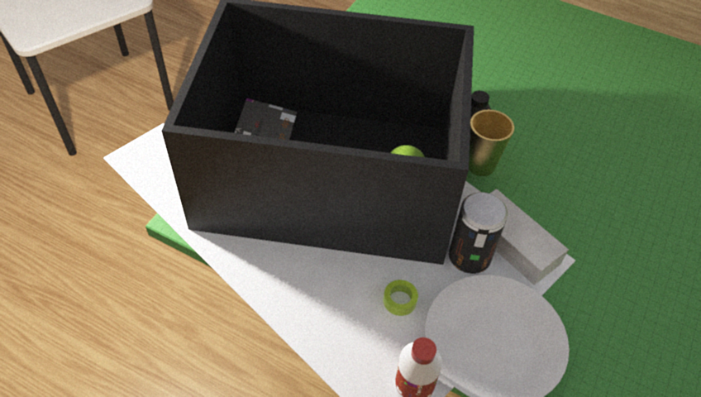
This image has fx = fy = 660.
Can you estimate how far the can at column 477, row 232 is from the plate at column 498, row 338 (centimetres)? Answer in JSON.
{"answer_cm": 15.3}
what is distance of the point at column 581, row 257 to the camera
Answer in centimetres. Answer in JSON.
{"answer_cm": 101.8}
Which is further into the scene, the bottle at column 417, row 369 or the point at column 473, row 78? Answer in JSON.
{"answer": "point at column 473, row 78"}
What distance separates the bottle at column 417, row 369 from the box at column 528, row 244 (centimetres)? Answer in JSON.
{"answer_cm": 29.6}
